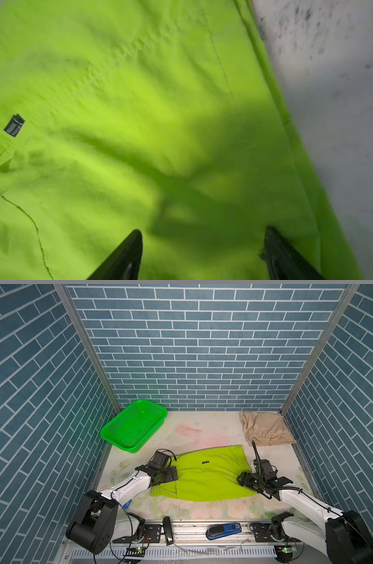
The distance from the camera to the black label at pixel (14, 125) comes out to 14.7 centimetres.
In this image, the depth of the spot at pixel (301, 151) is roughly 7.8 centimetres.
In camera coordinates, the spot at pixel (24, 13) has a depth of 12.5 centimetres.
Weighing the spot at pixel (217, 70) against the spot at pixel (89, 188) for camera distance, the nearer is the spot at pixel (217, 70).
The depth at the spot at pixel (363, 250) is 6.7 centimetres.
